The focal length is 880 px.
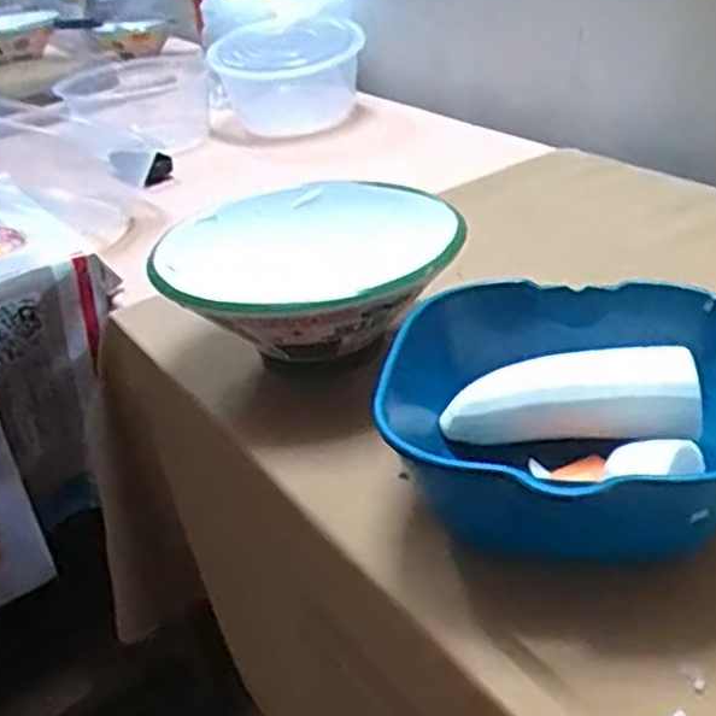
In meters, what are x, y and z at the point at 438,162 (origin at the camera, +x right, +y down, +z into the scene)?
(0.122, -0.298, 1.325)

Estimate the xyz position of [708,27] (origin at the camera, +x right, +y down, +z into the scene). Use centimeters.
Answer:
(42.0, -39.7, 103.5)

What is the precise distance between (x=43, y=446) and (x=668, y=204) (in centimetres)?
69.7

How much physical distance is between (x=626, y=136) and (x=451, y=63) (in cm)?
29.8

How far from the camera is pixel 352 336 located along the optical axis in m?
0.644

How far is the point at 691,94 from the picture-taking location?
3.763ft

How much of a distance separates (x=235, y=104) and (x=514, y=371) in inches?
37.46

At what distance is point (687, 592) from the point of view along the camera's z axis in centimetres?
45.1

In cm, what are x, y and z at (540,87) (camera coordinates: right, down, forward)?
(27.6, -40.9, 131.3)

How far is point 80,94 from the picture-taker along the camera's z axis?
137.8cm

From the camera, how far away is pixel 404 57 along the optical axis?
142.1cm

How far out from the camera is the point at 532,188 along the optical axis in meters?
0.890

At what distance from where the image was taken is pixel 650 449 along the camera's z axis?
1.548ft

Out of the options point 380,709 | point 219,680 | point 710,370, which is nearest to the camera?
point 710,370

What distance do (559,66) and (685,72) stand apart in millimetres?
203

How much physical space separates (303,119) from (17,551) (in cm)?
73.6

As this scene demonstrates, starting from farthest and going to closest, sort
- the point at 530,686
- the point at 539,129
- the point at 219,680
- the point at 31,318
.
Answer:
the point at 539,129 → the point at 219,680 → the point at 31,318 → the point at 530,686

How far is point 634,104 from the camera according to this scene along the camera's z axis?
4.122 feet

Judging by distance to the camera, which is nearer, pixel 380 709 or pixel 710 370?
pixel 710 370

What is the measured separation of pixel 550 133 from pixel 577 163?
42.7 cm

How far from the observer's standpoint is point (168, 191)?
1146mm

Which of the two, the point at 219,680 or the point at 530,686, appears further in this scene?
the point at 219,680
